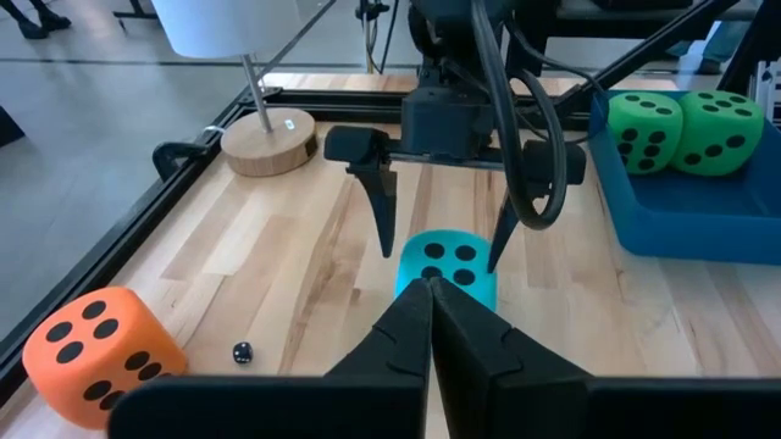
alignment offset from the gripper axis to the orange-red die at (101, 346) - 22 cm to the left; 13 cm down
the turquoise die at (446, 254) distance (gripper tips) - 22 cm
the orange-red die at (101, 346) offset from the jaw tips along pointing direction - 14 cm
